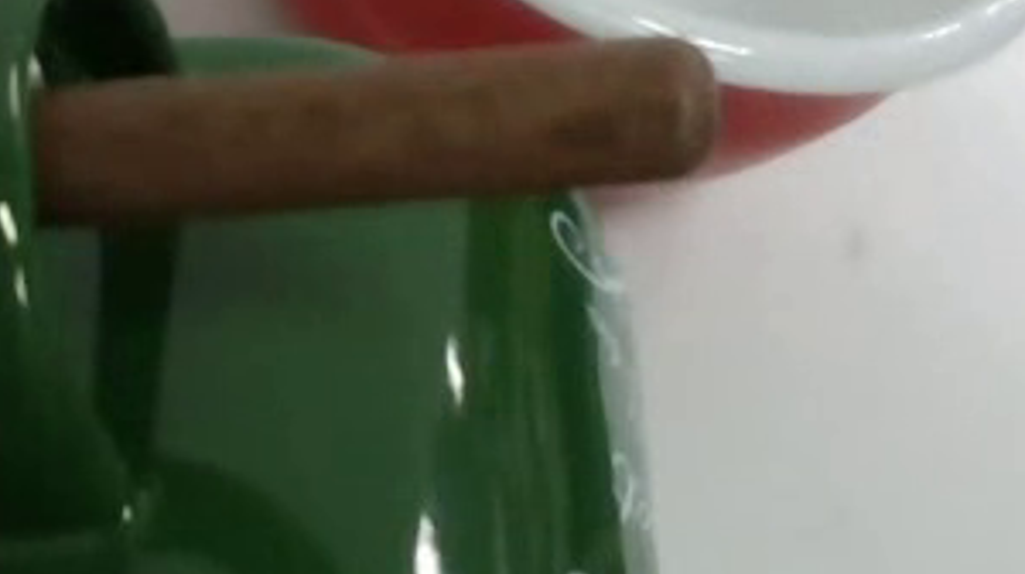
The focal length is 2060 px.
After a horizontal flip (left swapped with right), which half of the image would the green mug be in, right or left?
right
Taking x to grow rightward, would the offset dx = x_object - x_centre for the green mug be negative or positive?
negative
